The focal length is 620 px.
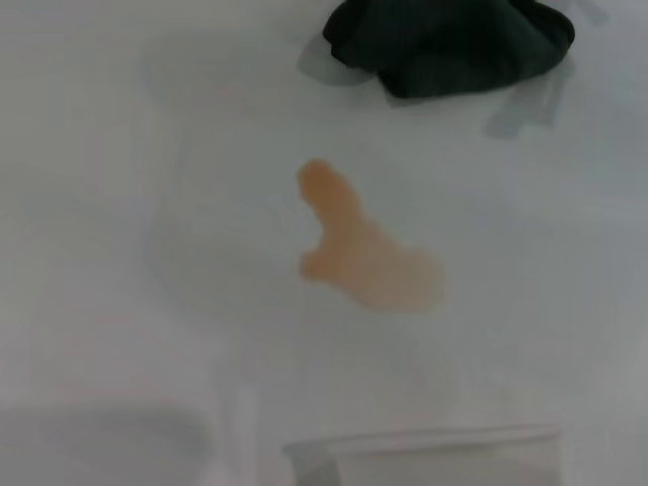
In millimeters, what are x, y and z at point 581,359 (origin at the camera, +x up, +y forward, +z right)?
(-49, 267, 113)

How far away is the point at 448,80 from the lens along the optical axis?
0.301 meters

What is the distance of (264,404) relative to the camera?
0.754ft

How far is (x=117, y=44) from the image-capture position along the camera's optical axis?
28.3 cm

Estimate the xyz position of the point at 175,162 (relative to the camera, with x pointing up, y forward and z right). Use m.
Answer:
(0.036, 0.264, -0.061)

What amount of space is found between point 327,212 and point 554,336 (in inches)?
4.41

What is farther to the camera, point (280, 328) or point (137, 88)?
point (137, 88)

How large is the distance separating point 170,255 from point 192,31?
0.117 meters

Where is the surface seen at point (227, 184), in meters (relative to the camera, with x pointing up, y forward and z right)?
(0.026, 0.265, -0.039)

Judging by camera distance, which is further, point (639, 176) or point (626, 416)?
point (639, 176)

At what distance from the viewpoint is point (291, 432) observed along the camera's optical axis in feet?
0.746

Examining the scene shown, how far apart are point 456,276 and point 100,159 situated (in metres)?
0.159

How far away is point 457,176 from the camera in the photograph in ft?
0.964

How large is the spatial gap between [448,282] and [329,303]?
55 mm

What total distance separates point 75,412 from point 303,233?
11.1 cm

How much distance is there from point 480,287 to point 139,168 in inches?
6.10

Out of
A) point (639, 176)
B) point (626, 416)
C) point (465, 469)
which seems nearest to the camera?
point (465, 469)

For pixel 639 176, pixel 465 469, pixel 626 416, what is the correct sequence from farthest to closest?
pixel 639 176 > pixel 626 416 > pixel 465 469

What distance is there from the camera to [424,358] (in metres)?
0.251

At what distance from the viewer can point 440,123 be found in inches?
12.04

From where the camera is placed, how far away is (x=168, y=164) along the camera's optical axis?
26.3 centimetres

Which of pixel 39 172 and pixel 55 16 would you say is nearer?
pixel 39 172

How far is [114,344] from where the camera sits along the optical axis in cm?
22.7
